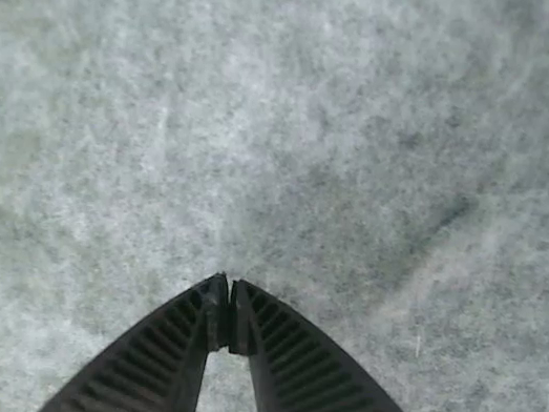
Input: What's the depth to the point at (467, 254) in inches?
Output: It's 5.1 in away.
Input: Estimate depth: the point at (358, 162). (Unit: inches)
Output: The depth is 4.9 in.
Input: Say whether the point at (271, 168) is located less than 2 in from the camera that shot this. (Y/N)
Output: N
Input: I'd like to know how much farther the point at (520, 390) is than the point at (98, 78) from where the camera is. (Unit: inches)
Output: 0.9 in more distance.
Input: Estimate depth: the point at (485, 259). (Unit: inches)
Output: I'd estimate 5.1 in.
Input: I want to know how far the point at (41, 310) is from the camera. (Unit: inches)
Output: It's 5.1 in away.
Input: how far between the point at (98, 78) and the point at (358, 162)
(Unit: inches)
Output: About 2.7 in.
Input: What's the distance between the point at (41, 310) and the point at (485, 259) in inches?
Output: ~4.8 in
